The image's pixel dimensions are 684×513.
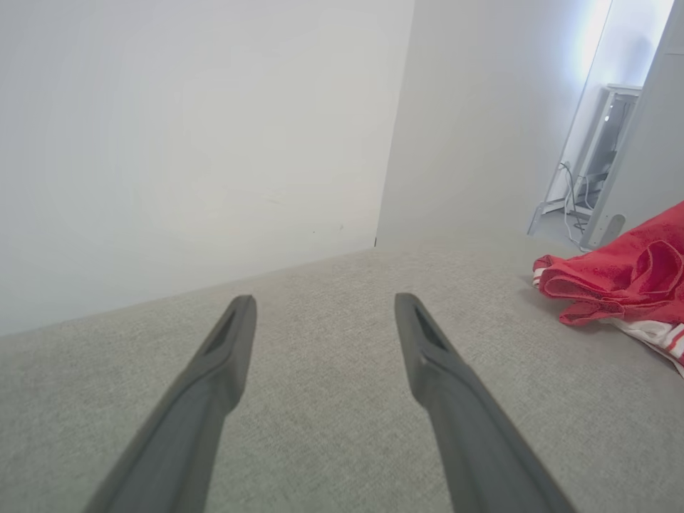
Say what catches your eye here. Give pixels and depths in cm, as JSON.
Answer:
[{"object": "white wall", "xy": [125, 142], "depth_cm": 38.5}, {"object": "white stand", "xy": [590, 174], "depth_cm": 143.5}, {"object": "garment", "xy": [651, 291], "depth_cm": 30.3}]

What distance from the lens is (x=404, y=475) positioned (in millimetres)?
171

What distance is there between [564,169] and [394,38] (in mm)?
1086

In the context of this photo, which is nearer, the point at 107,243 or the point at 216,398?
the point at 216,398

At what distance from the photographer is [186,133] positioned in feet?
1.391

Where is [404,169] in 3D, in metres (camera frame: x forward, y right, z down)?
(0.730, 0.130, -0.184)

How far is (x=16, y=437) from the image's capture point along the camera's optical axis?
16.5cm

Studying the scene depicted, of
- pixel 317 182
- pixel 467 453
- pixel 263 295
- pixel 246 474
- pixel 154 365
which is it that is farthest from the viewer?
pixel 317 182

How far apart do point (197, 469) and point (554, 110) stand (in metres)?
1.272

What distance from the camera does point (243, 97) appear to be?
44.9 centimetres

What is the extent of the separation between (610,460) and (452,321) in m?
0.127

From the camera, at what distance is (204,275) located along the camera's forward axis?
52.0 centimetres

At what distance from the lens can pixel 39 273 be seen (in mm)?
380

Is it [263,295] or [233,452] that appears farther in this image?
[263,295]

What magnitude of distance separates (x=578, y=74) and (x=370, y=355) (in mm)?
1231

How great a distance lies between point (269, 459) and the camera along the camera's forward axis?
0.557 ft

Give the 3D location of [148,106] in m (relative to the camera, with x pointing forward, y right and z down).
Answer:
(0.384, -0.222, -0.173)

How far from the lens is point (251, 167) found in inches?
19.72
